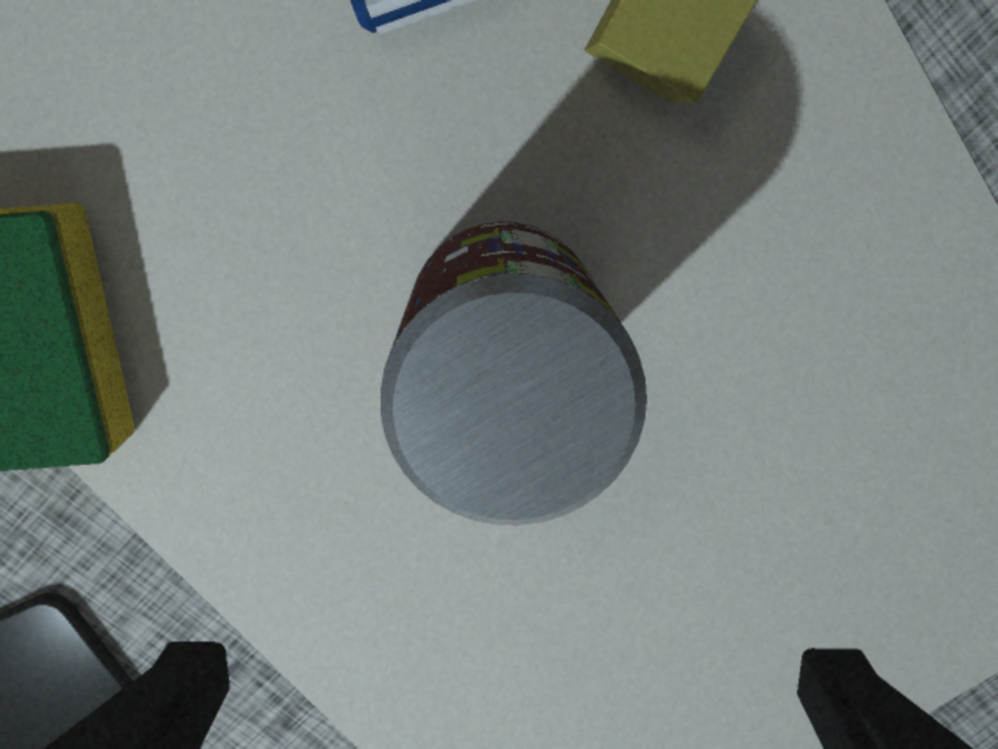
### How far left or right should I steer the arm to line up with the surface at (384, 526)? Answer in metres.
left: 0.056m

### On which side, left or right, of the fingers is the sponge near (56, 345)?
left

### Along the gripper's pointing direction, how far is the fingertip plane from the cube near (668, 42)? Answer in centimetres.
~17.1cm

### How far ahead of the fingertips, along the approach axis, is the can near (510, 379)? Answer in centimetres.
~9.8cm

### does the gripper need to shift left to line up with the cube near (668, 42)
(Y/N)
N

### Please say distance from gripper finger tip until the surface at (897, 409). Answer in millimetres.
~271mm

